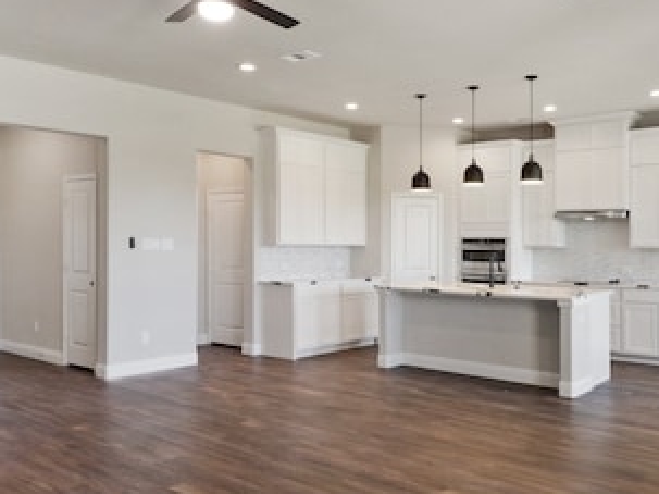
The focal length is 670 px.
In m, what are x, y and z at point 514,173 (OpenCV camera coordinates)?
(2.37, -0.95, 8.35)

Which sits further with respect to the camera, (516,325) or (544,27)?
(516,325)

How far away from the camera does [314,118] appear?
8560 mm

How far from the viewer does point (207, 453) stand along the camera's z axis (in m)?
4.33

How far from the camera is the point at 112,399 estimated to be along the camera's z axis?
5829 millimetres

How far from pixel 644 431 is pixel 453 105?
4158 mm

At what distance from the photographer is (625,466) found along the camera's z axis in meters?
3.93

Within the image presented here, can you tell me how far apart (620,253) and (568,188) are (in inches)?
40.2

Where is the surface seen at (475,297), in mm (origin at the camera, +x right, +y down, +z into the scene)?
(1409, 473, 6329)

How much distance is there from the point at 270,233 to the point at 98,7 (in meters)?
3.90

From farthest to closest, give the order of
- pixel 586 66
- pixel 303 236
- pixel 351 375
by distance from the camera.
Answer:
pixel 303 236 → pixel 351 375 → pixel 586 66

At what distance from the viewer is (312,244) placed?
846 centimetres

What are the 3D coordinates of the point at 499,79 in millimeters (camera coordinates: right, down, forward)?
(1625, -1599, 6217)

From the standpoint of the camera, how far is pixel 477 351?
6548 mm

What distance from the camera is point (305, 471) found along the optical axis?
13.0ft

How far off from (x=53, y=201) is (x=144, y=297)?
179cm

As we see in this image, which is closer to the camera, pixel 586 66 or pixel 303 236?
pixel 586 66

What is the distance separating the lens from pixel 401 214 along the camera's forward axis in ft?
29.1

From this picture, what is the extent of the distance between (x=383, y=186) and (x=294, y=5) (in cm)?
471

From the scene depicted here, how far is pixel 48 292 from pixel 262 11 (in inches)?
210

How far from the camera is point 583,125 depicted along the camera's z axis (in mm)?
7849

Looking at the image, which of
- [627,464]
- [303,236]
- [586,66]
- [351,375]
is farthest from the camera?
[303,236]
